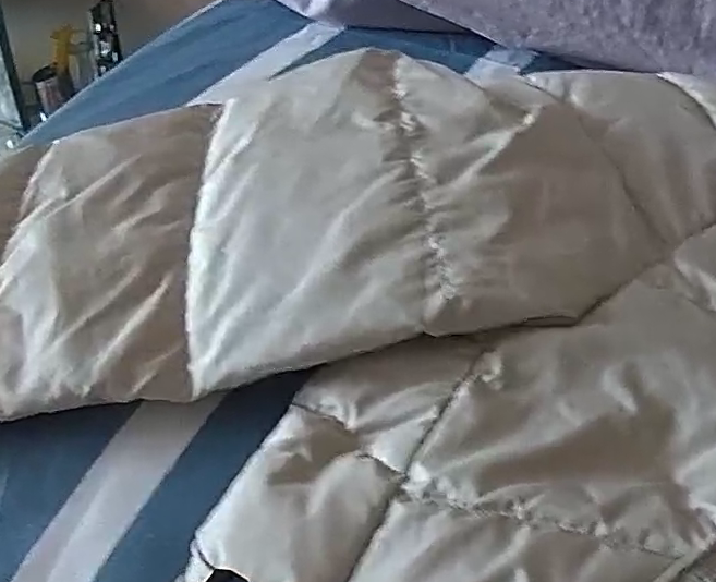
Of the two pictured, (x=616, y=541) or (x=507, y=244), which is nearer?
(x=616, y=541)

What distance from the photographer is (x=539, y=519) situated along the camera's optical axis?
0.549 feet

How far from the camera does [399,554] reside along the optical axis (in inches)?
6.43

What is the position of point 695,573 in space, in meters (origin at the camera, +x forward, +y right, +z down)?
(0.148, 0.087, 0.075)

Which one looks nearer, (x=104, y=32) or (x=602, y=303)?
(x=602, y=303)

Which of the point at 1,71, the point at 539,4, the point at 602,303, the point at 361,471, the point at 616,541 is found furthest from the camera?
the point at 1,71

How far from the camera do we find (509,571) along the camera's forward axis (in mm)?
155

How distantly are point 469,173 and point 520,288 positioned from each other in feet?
0.188

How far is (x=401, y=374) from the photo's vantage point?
0.699 ft

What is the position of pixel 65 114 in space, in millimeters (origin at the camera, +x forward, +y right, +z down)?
(388, -191, -114)

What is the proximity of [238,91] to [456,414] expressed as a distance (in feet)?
0.885

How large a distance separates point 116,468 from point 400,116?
0.591ft

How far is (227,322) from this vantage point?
226mm

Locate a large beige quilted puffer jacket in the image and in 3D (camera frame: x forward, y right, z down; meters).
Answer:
[592, 435], at (0.188, 0.070, 0.043)

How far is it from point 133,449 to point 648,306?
190 millimetres

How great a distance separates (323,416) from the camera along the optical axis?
208mm

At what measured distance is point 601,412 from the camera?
194mm

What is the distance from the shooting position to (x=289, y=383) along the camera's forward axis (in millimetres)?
229
